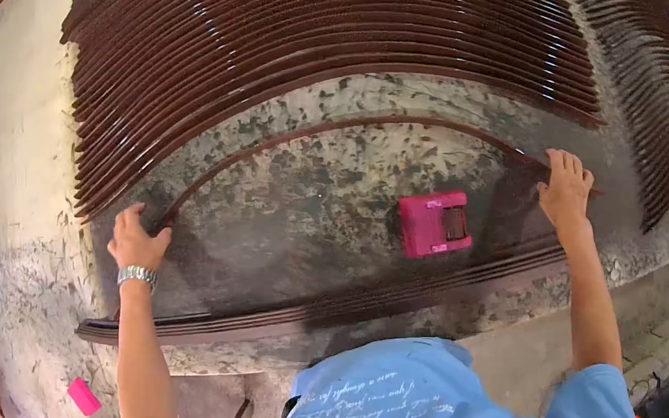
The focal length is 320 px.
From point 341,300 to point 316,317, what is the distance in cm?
5.5

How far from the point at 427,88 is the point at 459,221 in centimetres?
23.7

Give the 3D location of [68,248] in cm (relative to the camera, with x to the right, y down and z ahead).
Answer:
(-60.8, 7.5, 53.7)

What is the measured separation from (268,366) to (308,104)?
1.571 feet

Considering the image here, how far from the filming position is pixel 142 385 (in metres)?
0.293

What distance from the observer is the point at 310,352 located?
0.527m

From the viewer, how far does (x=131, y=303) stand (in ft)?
1.206

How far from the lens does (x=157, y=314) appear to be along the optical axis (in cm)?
51.9

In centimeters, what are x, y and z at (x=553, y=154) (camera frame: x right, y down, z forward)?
(37.8, -10.1, 44.6)

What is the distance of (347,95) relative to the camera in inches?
20.90

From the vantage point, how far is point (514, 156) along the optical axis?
53.0 centimetres

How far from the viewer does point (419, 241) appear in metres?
0.503

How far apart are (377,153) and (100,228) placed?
571 mm

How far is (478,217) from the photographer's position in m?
0.525

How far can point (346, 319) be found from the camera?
530mm

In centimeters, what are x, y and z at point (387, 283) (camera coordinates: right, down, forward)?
(9.1, 12.6, 52.8)

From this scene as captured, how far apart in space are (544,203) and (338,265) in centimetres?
37.1

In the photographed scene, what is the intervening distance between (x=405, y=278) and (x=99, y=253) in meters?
0.624
